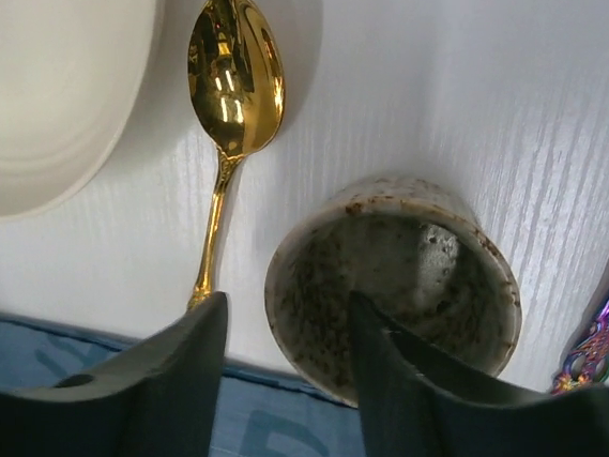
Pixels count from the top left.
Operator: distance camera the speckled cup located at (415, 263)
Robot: I'd say 137 mm.
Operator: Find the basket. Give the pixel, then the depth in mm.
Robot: No basket in view, so I can't say.
